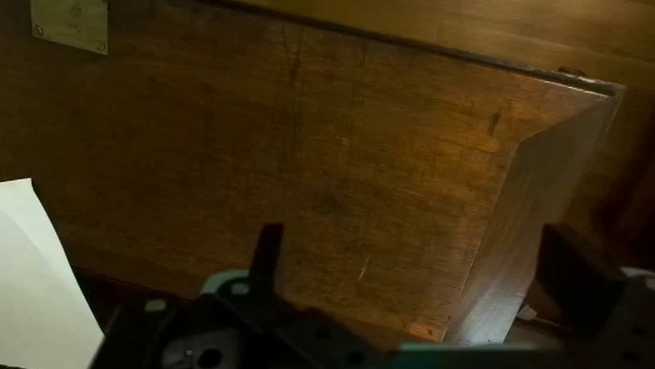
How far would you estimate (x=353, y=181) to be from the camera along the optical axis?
46.6 cm

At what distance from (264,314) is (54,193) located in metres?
0.53

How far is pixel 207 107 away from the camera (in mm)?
462

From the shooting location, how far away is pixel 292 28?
1.374 feet

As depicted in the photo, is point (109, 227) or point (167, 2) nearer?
point (167, 2)

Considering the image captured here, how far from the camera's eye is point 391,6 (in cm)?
115.5

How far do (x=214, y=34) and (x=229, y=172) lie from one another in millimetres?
136

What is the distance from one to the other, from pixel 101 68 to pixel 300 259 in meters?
0.28

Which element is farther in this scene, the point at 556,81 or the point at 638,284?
the point at 556,81

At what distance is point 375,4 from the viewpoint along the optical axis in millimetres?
1159

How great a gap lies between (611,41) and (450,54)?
935mm

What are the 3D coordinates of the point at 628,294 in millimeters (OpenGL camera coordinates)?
(72, -26, -113)

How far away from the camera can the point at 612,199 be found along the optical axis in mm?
1301

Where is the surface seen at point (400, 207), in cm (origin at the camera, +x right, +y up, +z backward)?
(7.2, -2.3, -46.8)

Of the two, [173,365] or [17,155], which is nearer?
[173,365]

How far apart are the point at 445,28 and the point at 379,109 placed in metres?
0.83

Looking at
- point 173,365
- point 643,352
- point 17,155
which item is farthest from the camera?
point 17,155

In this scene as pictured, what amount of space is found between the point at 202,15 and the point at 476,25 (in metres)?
0.89

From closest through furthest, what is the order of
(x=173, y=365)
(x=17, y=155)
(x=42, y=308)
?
(x=173, y=365)
(x=17, y=155)
(x=42, y=308)

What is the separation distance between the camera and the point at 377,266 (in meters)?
0.50

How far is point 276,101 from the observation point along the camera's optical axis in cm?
44.7

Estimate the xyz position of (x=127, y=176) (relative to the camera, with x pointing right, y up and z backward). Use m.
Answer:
(-0.216, 0.009, -0.511)

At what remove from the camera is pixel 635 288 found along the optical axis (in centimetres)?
11.7
